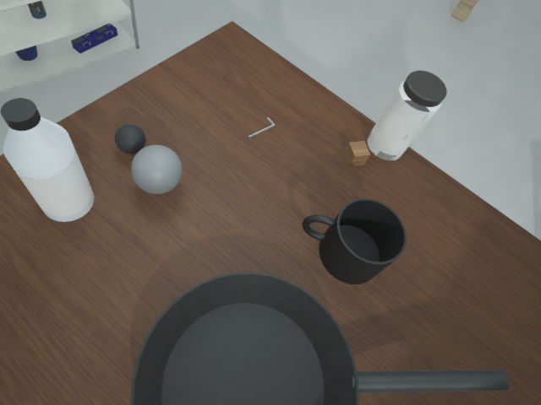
The camera is separated from the mug at pixel (363, 236) by 56.7cm.
As the crow flies, the surface at (127, 165) to the jar at pixel (407, 115) is 41.0cm.
The distance from the camera to the ball at pixel (156, 169) is 49.4cm.
Of the two, the jar at pixel (407, 115) and the surface at (208, 357), the farther is the jar at pixel (407, 115).
The surface at (95, 139) sits 57.1cm from the camera.
The vector from the mug at pixel (363, 236) to the ball at pixel (156, 169) has a length of 30.4cm.
The surface at (127, 165) appears at a camera distance of 55.9cm.
